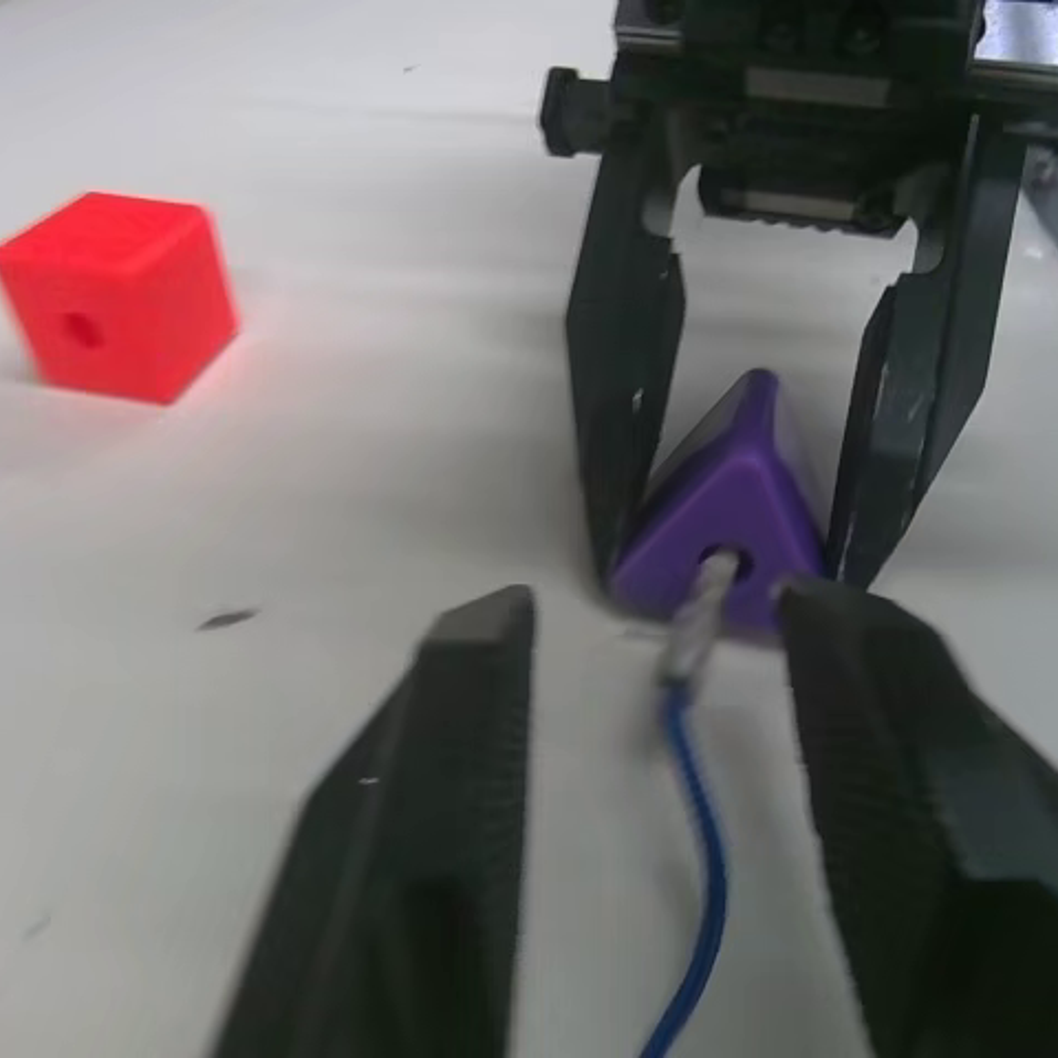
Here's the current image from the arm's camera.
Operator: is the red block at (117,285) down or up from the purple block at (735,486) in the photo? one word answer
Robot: up
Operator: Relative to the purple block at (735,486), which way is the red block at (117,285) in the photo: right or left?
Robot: left
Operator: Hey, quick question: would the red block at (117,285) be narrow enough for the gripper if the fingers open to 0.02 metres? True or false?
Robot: false
